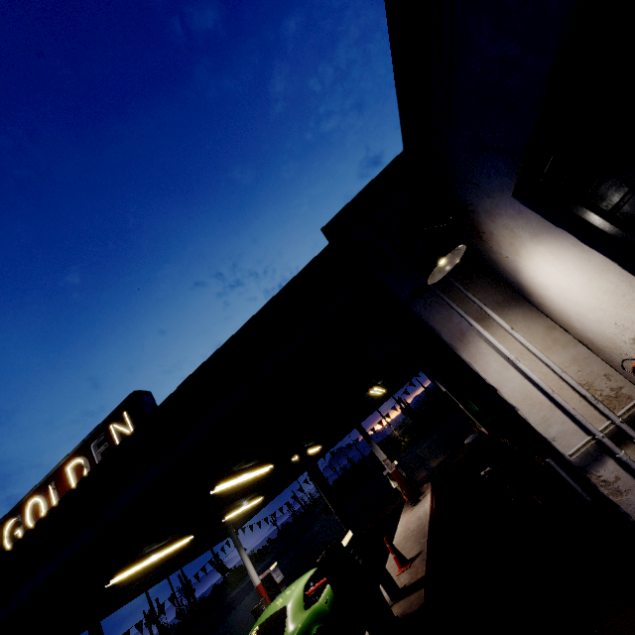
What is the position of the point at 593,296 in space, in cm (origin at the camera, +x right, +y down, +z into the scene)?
(211, -16, 242)

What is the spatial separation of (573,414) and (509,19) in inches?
120

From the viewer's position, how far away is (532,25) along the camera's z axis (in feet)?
4.57

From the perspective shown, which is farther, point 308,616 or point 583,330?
point 308,616

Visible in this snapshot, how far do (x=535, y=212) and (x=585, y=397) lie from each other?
1.85m

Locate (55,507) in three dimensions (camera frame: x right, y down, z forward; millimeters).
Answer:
(-3920, 2838, 4742)

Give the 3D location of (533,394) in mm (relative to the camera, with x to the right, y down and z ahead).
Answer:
(2136, 761, 3143)

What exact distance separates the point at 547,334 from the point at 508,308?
0.44 m

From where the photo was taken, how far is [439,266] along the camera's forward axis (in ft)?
10.1

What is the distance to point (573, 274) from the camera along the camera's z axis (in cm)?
242

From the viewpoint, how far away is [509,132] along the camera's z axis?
6.30ft

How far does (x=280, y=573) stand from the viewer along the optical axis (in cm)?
1405

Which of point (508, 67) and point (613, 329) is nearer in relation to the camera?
point (508, 67)

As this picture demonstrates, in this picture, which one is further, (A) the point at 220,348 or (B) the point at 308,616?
(B) the point at 308,616

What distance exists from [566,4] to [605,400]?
3.12 metres

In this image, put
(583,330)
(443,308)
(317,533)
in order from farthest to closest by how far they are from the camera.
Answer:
(317,533), (443,308), (583,330)

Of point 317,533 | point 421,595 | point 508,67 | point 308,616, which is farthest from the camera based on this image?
point 317,533

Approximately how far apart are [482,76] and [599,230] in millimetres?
1235

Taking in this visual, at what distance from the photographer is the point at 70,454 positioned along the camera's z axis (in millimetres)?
7668

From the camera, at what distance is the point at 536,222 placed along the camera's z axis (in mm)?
2330

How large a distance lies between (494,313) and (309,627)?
22.4 ft

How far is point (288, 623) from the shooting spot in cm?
615

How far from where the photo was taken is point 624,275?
2027 mm
